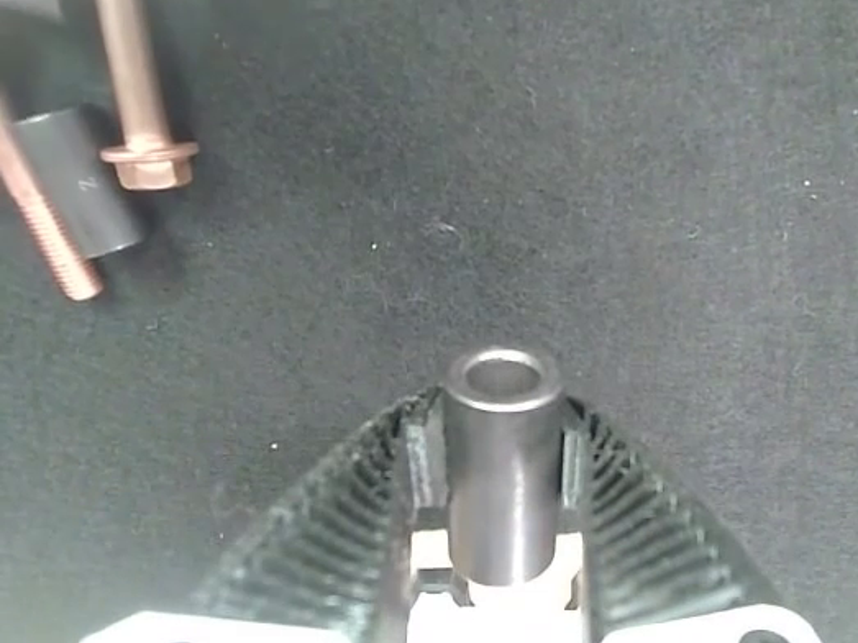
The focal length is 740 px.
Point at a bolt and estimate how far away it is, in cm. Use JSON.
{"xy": [133, 63], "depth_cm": 17.5}
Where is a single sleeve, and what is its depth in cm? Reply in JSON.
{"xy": [506, 489], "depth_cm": 11.9}
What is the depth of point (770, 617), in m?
0.080
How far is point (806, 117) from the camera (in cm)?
17.7
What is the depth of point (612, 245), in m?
0.194
